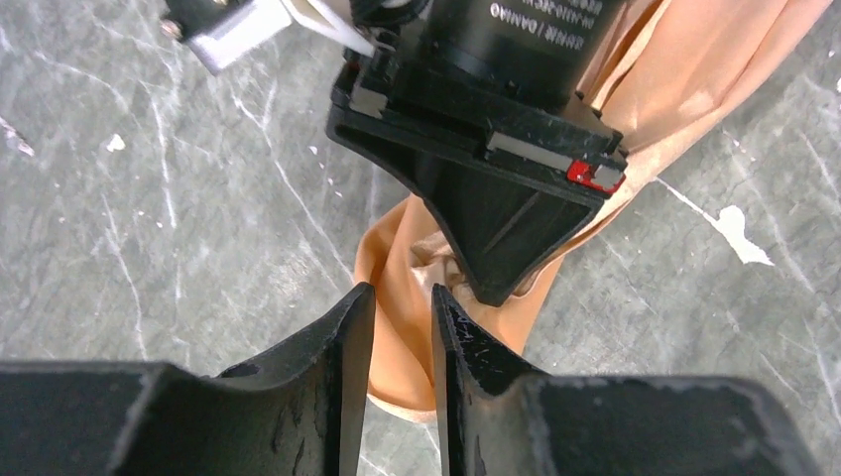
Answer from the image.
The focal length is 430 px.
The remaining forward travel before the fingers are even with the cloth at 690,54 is 0.090 m.
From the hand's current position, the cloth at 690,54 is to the right.
